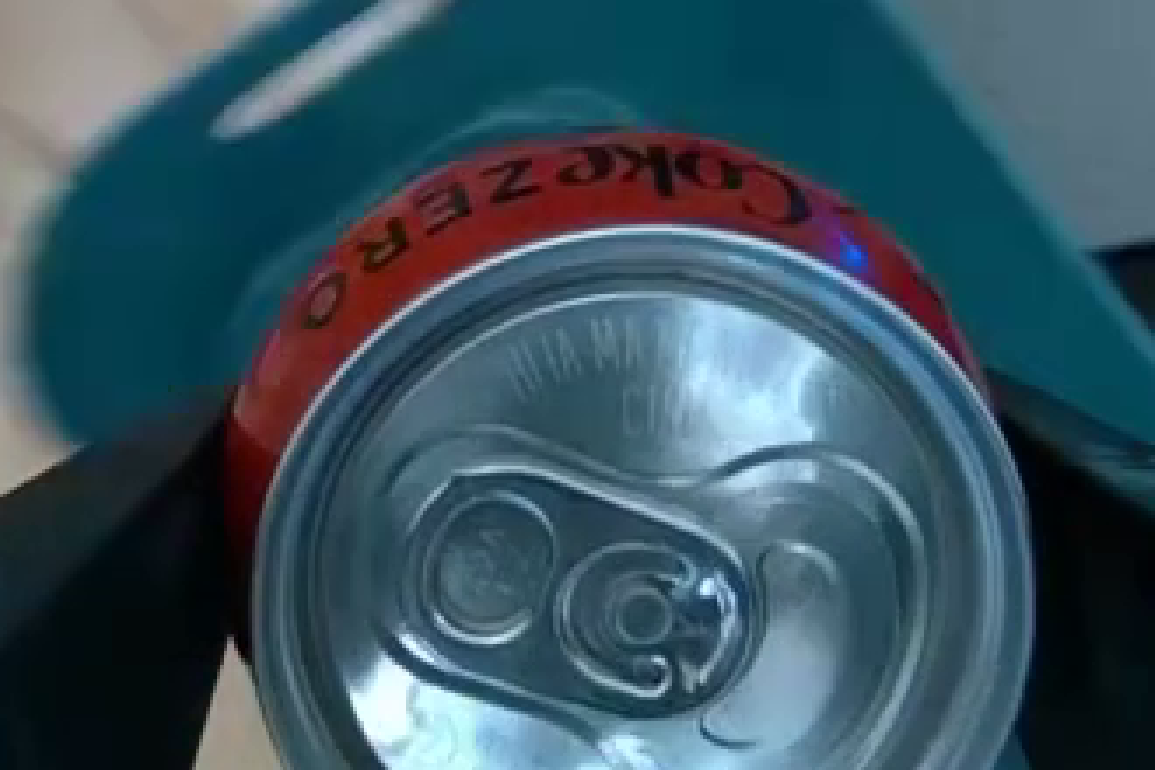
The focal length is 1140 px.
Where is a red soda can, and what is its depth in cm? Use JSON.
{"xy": [631, 544], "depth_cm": 8.1}
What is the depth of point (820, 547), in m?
0.081
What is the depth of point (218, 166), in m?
0.253
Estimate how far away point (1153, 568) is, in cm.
7.2
